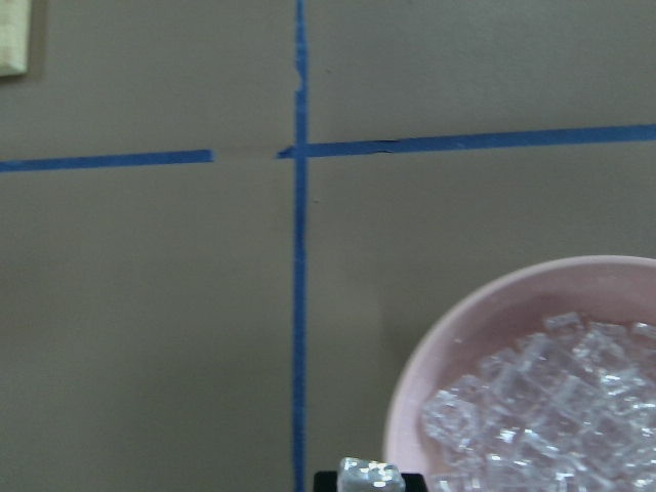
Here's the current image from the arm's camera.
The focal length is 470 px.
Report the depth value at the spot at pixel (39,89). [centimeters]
41.6cm
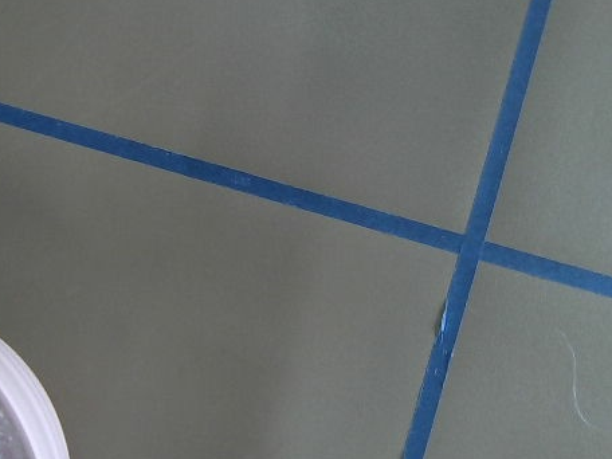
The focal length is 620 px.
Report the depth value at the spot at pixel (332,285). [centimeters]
32.0cm
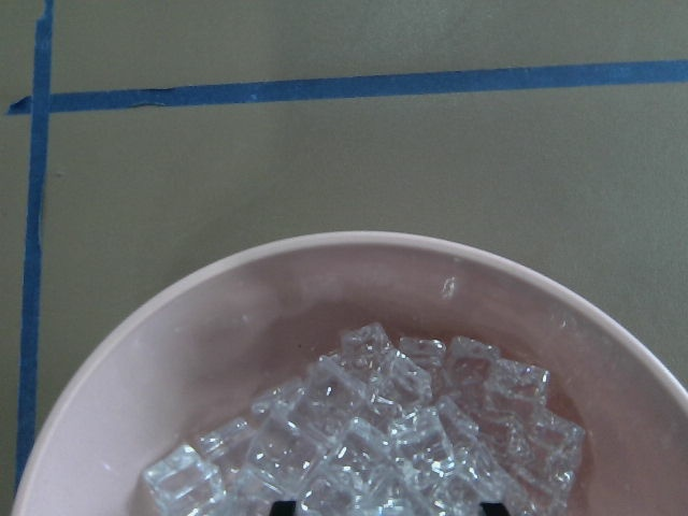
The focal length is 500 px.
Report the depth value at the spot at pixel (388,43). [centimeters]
23.6cm
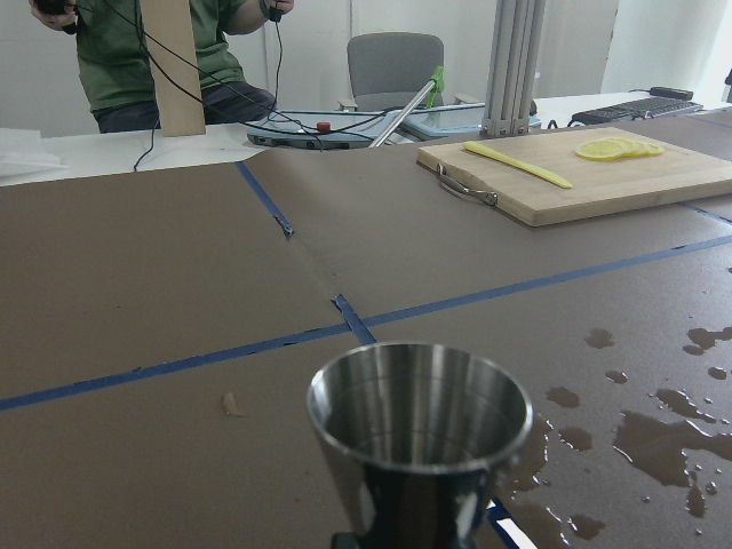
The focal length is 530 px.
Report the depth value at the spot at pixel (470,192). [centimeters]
55.3cm
